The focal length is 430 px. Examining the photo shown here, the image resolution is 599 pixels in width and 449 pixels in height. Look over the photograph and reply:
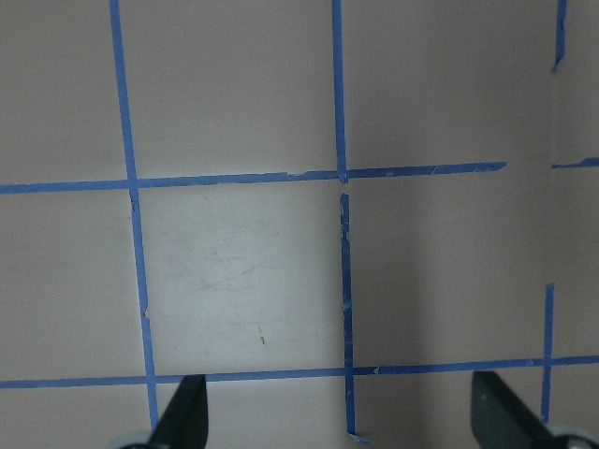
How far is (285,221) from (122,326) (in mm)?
234

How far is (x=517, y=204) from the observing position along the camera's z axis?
1.635 ft

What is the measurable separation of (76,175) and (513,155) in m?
0.495

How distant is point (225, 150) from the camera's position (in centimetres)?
48.8

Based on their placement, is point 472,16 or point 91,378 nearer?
point 472,16

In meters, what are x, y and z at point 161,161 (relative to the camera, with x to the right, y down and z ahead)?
(-0.159, -0.073, 0.490)

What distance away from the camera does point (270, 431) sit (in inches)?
21.14

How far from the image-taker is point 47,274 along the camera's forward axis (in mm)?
508

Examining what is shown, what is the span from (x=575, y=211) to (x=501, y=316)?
148 millimetres

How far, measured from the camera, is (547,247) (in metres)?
0.506

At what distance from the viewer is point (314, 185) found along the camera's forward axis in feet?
1.622

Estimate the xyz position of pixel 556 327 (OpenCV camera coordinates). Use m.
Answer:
(0.305, 0.122, 0.520)

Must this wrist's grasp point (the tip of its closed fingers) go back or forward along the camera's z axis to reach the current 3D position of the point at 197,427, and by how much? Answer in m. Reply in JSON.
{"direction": "back", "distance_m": 0.028}

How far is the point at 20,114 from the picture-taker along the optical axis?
18.98 inches

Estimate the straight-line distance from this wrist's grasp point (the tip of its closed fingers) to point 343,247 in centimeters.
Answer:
34.8

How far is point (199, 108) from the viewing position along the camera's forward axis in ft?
1.581

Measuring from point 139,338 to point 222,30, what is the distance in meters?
0.366

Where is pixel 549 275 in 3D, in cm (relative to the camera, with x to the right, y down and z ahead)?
(29.2, 5.8, 51.0)

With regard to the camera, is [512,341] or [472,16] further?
[512,341]

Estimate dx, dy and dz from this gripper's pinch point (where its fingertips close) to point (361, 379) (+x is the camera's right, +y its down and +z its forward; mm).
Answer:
(60, 129, 367)

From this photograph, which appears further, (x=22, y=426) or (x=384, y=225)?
(x=22, y=426)

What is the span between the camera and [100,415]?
20.99 inches

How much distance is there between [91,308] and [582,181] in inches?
23.22

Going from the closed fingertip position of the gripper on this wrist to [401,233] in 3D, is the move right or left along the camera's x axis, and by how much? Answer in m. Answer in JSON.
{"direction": "right", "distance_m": 0.103}

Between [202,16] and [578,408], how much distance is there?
0.642m
